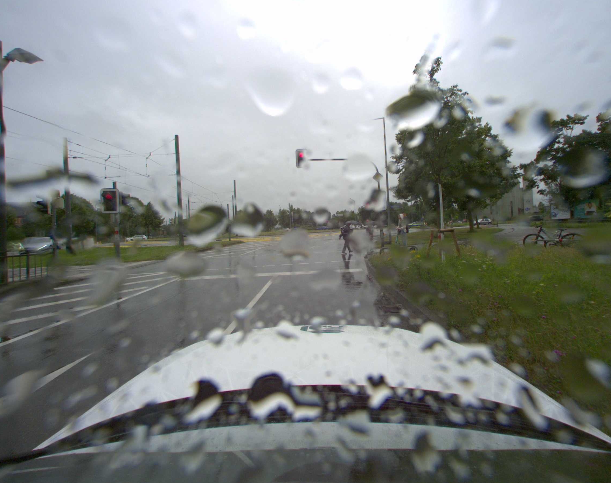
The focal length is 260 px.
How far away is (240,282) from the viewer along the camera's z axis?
7449 millimetres

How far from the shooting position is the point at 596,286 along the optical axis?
11.5 feet

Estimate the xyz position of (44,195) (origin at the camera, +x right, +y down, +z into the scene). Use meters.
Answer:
(-10.48, -1.88, 10.98)

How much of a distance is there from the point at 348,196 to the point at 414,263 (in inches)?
1798

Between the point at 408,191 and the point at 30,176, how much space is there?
879 inches

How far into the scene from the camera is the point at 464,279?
445cm

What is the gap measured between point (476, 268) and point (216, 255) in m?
12.7

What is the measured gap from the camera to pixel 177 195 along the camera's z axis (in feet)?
66.4

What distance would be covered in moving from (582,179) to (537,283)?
47.9 m

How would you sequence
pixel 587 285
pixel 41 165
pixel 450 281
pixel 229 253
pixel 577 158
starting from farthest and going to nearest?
pixel 577 158, pixel 229 253, pixel 41 165, pixel 450 281, pixel 587 285

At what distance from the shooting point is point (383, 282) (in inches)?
258

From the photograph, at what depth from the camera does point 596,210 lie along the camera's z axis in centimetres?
3417

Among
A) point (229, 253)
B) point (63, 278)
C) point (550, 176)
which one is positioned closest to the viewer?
point (63, 278)

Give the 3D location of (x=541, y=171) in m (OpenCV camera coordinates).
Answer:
(38.60, -11.27, 40.18)

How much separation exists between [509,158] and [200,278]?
102 feet

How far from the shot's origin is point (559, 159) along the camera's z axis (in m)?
37.5

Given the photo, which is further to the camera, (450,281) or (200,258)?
(200,258)

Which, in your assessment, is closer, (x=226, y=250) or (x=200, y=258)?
(x=200, y=258)

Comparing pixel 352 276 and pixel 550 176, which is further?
pixel 550 176

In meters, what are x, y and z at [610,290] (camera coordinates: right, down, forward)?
(3.97, 0.62, 3.24)

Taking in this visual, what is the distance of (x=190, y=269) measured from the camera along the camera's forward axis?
33.0 ft

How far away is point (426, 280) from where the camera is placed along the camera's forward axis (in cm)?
496

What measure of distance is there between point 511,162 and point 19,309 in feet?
120
